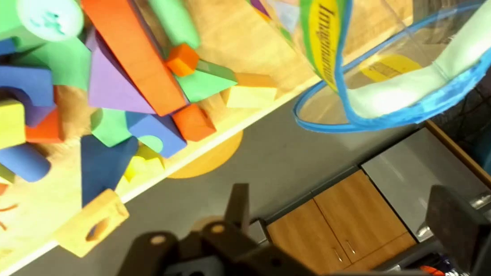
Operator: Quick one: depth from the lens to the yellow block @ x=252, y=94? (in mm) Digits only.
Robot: 482
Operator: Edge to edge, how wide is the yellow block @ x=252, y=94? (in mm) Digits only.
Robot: 50
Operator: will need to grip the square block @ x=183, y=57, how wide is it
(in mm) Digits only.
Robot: 35
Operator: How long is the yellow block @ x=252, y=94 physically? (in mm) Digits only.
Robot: 80
